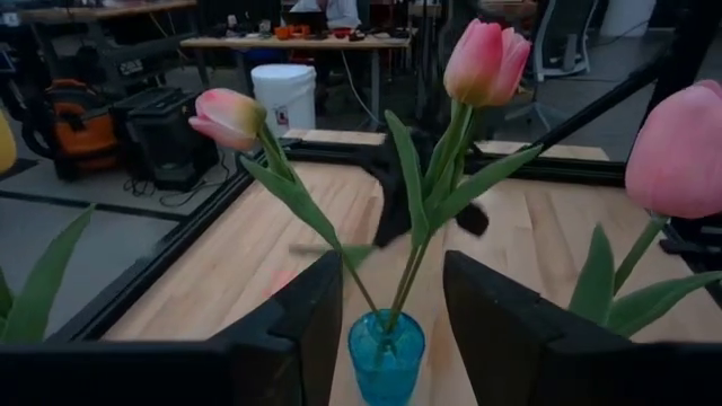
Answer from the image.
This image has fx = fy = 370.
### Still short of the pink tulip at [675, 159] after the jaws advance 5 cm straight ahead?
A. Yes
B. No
B. No

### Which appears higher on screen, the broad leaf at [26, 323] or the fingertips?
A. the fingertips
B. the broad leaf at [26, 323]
A. the fingertips

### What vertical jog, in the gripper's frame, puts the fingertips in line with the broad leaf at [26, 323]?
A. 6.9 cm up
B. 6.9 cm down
B. 6.9 cm down

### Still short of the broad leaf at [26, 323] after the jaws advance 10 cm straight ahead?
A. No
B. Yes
A. No

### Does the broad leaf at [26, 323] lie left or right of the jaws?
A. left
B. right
A. left

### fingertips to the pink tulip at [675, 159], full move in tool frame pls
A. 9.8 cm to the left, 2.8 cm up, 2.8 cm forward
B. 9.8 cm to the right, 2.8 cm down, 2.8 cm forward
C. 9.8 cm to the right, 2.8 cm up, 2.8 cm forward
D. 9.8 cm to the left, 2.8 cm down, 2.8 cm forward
C. 9.8 cm to the right, 2.8 cm up, 2.8 cm forward

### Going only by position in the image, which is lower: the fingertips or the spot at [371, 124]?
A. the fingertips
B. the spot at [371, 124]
A. the fingertips

